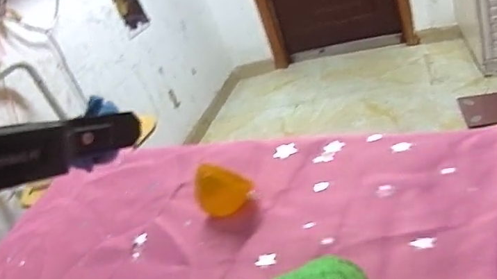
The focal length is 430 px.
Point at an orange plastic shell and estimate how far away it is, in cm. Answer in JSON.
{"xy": [222, 193], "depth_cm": 28.9}
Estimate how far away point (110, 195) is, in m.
0.375
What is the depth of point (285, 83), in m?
2.441
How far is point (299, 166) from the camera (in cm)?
32.2
